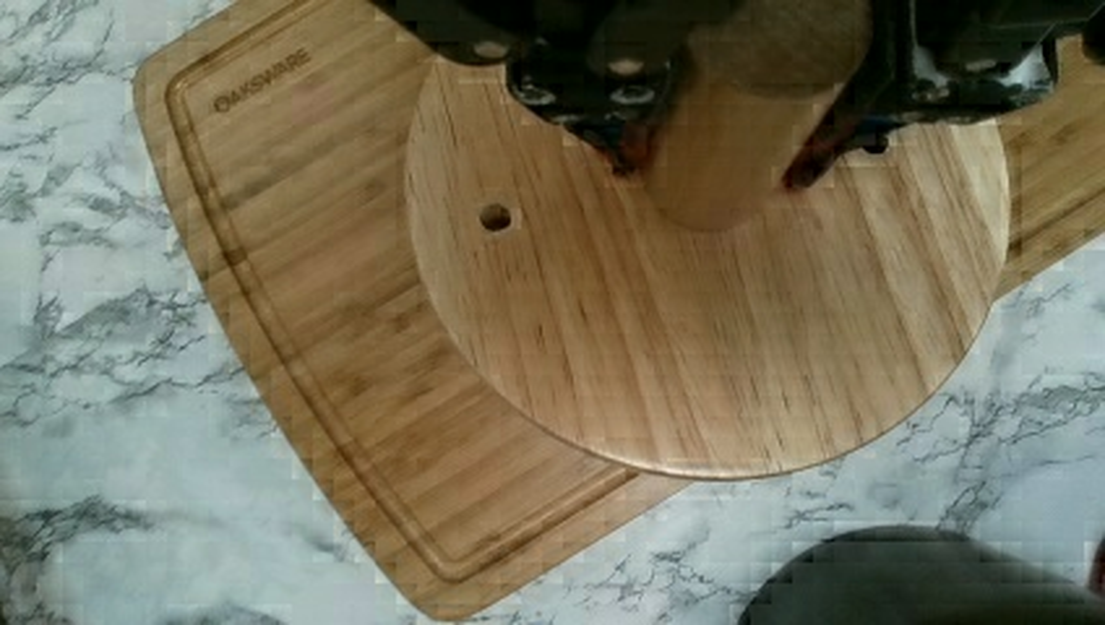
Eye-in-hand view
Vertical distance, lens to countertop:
37.3cm.
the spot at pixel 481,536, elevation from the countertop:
2.2cm.
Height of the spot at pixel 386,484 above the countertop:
2.0cm.
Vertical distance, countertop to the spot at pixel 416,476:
2.1cm.
